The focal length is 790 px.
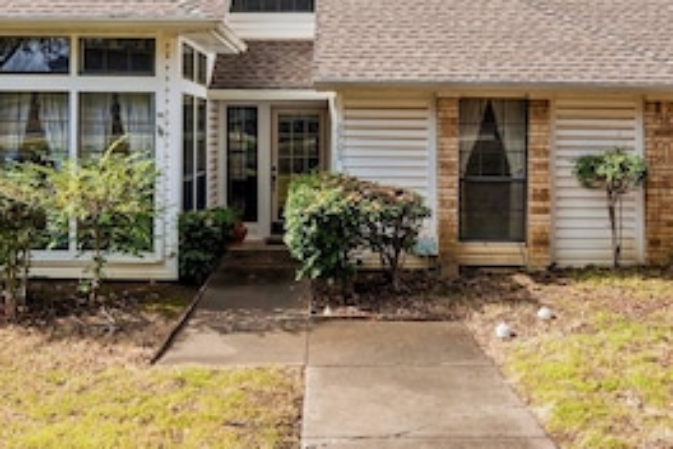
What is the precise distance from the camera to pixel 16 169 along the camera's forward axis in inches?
337

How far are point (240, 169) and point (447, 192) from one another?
12.3 ft

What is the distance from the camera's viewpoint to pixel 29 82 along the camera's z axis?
911 centimetres

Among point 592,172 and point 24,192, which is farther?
point 592,172

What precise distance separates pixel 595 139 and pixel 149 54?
5913 mm

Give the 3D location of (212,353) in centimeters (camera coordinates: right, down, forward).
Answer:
(-111, 110, 714)

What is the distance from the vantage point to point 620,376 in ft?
21.5

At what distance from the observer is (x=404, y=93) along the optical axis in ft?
33.4

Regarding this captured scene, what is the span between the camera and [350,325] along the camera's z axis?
27.0 ft

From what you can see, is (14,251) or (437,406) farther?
(14,251)

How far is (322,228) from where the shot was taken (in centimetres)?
871

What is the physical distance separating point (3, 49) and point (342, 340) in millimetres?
5342

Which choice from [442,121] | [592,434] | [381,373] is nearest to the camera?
[592,434]

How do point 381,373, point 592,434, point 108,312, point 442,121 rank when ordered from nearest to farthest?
1. point 592,434
2. point 381,373
3. point 108,312
4. point 442,121

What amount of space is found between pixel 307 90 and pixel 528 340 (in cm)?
542

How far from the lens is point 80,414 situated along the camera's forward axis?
5584 millimetres

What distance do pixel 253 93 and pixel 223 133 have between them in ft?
3.20

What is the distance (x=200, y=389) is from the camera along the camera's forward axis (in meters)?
6.16

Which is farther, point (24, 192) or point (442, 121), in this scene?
point (442, 121)

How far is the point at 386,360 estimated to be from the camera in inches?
278

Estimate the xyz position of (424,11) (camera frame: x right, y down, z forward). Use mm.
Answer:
(1282, -3147, 11304)

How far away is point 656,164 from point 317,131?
195 inches

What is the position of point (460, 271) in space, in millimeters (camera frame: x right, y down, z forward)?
(1590, 565, 10543)
